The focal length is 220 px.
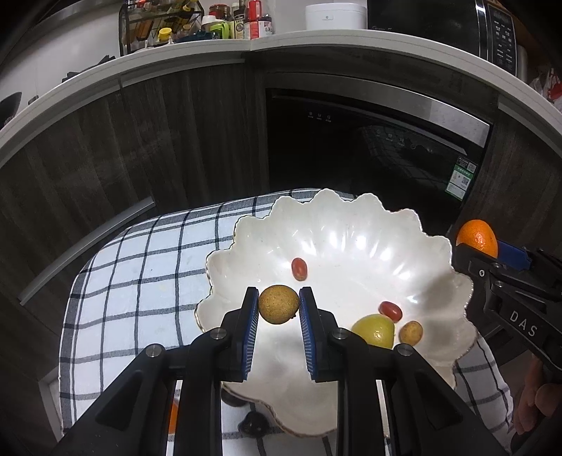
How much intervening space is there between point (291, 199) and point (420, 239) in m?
0.179

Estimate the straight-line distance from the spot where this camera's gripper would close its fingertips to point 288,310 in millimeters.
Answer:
26

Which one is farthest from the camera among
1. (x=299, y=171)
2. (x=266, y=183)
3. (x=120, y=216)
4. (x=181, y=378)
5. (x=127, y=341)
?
(x=266, y=183)

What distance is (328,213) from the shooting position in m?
0.287

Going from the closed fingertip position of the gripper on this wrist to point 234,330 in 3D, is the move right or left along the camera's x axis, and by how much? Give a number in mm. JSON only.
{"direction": "left", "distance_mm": 17}

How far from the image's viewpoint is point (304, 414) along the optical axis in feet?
0.401

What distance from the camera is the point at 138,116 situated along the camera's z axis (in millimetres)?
374

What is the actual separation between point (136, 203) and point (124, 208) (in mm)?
37

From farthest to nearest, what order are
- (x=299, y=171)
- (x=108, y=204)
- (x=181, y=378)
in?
(x=299, y=171), (x=108, y=204), (x=181, y=378)

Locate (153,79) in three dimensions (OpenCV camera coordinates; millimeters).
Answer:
(-293, -376, 340)

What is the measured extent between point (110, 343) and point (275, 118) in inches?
26.32

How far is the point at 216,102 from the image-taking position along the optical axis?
0.504 meters

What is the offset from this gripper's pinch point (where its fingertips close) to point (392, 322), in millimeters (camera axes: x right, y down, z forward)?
(105, 42, 36)

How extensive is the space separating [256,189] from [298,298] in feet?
2.419

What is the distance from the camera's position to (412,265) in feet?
0.776

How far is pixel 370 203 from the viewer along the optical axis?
0.274 m

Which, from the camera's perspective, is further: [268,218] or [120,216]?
[120,216]

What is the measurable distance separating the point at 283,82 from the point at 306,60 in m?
0.103

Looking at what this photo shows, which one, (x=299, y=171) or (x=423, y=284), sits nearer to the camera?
(x=423, y=284)

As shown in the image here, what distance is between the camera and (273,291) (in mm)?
110

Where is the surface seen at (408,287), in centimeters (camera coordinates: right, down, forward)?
(16.6, 6.1, 23.1)

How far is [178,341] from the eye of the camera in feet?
0.677

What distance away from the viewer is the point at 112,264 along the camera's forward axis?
279mm

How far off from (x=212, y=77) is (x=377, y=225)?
55.0 centimetres

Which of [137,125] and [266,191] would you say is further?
[266,191]

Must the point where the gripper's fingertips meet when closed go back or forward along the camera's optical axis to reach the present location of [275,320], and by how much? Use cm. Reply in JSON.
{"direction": "back", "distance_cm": 2.3}

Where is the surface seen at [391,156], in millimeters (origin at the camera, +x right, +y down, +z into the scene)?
(252, -180, 403)
